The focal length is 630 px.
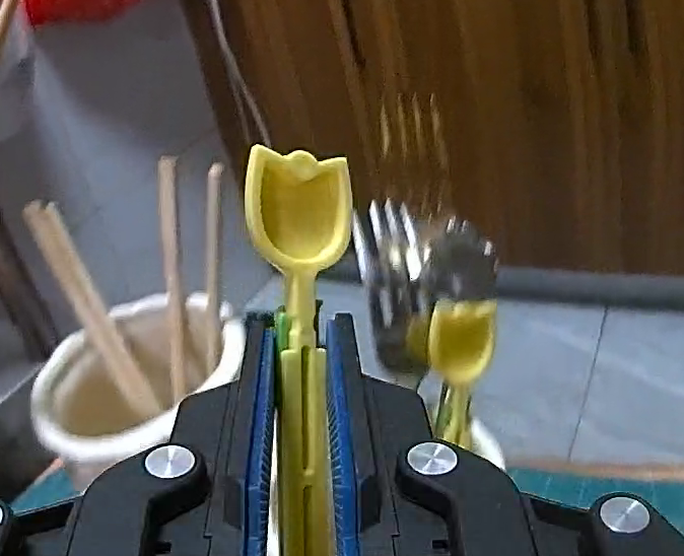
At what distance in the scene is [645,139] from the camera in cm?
89.2

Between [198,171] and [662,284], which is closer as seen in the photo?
[662,284]

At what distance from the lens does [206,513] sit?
7.7cm

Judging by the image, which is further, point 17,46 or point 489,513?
point 17,46

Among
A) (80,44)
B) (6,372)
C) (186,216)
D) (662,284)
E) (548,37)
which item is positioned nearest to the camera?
(6,372)

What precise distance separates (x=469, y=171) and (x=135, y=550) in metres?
1.069

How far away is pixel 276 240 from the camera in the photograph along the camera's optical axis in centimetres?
13.6

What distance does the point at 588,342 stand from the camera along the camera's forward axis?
108.8cm

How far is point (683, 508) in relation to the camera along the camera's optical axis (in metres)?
0.264

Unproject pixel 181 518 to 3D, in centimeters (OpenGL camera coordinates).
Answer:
(-2.0, -3.2, -7.6)

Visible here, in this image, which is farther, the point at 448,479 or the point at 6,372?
the point at 6,372

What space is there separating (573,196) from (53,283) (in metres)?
0.889

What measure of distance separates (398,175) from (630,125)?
0.442 meters

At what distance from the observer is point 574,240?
1069 millimetres

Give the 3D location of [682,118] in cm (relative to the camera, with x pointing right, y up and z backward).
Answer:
(53.1, 22.8, -84.3)

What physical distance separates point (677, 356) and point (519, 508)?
1.091 metres

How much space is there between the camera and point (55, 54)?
91.0 centimetres

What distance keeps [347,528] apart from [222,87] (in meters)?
1.234

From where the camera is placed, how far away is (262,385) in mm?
105

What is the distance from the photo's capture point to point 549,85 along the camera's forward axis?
91.9 centimetres

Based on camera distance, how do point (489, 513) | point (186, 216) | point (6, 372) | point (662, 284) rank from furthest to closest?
point (186, 216) → point (662, 284) → point (6, 372) → point (489, 513)

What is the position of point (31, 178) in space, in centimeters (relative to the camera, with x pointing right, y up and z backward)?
(-50.0, 15.0, -91.3)

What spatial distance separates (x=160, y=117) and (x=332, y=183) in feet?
3.602
